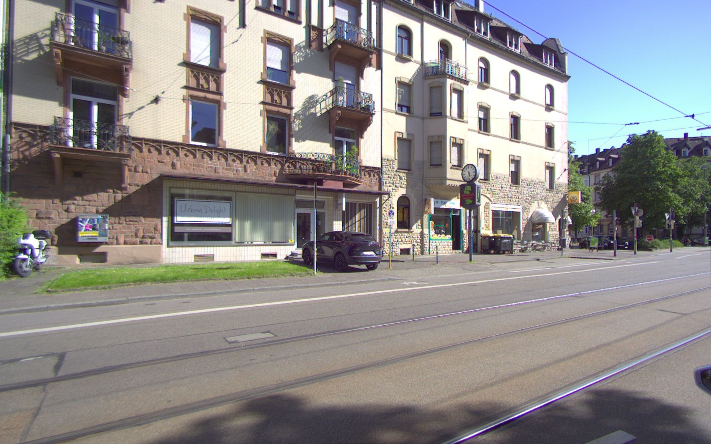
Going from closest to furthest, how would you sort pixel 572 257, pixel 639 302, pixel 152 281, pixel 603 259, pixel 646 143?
pixel 639 302
pixel 152 281
pixel 603 259
pixel 572 257
pixel 646 143

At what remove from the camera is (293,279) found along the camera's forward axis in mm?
11333

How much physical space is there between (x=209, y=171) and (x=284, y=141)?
4.13 metres

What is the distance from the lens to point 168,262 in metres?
13.0

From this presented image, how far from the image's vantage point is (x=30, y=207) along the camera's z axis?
13155 millimetres

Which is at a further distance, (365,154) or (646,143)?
(646,143)

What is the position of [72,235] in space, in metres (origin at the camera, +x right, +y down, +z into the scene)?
(-10.81, 0.41, 13.79)

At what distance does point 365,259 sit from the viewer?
14.6 metres

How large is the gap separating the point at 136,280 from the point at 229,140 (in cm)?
875

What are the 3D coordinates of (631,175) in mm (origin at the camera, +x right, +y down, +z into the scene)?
(31434, -5389, 41973)

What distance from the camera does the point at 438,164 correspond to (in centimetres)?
2328

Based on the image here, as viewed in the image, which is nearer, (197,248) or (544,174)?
(197,248)

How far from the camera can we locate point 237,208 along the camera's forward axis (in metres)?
17.2

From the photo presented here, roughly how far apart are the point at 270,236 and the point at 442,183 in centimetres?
1163

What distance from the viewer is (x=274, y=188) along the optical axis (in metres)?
18.2

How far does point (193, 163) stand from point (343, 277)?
8957 mm

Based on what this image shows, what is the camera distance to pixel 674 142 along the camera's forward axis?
237 ft

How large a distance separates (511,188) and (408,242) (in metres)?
11.5

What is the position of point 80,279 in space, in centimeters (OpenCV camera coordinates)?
(-720, 136, 943)

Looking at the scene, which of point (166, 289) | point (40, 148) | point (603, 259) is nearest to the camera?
point (166, 289)

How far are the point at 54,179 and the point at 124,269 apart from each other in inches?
221

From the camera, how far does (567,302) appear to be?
7.57 metres
